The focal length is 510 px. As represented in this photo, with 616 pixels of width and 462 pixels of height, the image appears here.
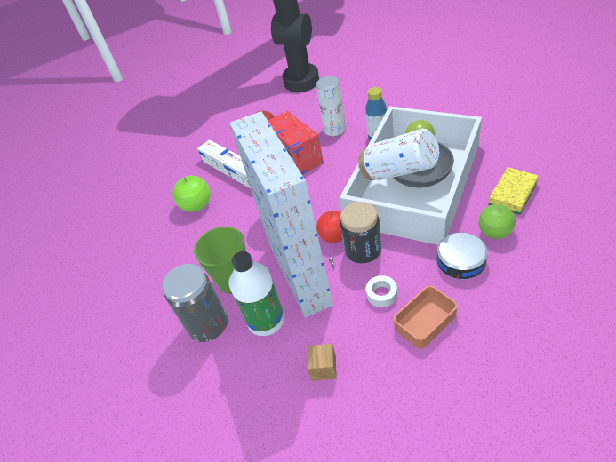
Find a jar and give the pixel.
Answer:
(399,155)

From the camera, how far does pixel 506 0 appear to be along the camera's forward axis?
1.522 meters

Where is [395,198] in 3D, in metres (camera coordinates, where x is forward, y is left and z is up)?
(1.032, -0.178, 0.066)

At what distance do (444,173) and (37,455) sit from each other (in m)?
0.872

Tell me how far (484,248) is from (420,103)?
505 millimetres

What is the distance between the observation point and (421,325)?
82.6 centimetres

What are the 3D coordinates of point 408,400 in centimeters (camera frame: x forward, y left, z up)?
(74.9, -14.9, -25.1)

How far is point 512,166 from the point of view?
1044 millimetres

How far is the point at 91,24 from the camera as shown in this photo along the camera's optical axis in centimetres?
142.9

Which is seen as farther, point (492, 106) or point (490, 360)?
point (492, 106)

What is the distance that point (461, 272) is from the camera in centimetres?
85.8

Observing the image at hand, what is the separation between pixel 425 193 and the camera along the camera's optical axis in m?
1.028

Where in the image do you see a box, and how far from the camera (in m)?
(298, 141), 1.081 m

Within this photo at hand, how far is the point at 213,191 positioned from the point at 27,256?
416 millimetres

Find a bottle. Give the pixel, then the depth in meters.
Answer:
(374, 110), 1.102 meters

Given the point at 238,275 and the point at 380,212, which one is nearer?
the point at 238,275

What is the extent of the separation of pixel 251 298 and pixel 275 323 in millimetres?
92

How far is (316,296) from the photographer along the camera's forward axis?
2.779 feet

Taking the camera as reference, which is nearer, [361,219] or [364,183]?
[361,219]

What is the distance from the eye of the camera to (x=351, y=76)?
4.499 ft
